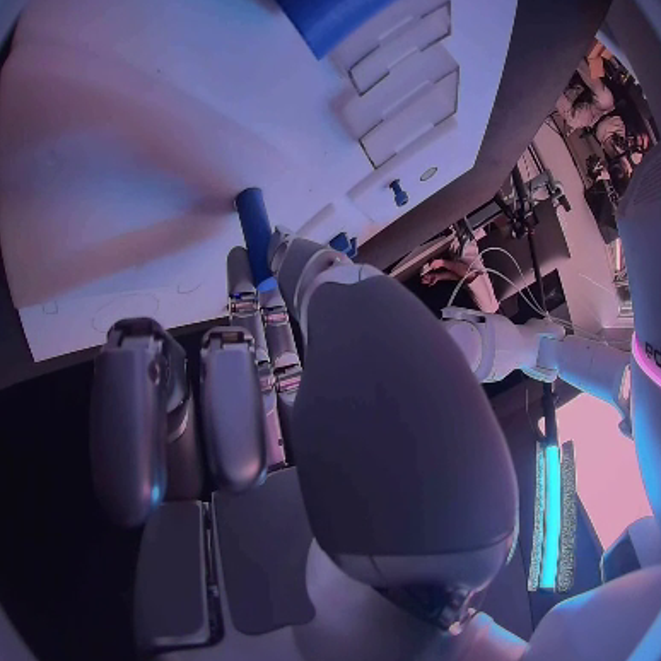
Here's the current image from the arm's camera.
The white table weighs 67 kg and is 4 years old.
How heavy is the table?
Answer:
67 kg
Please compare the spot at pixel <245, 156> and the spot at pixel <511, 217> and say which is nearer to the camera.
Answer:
the spot at pixel <245, 156>
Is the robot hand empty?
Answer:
No, it's holding something.
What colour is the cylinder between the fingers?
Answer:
The cylinder is blue.
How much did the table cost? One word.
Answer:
Unknown
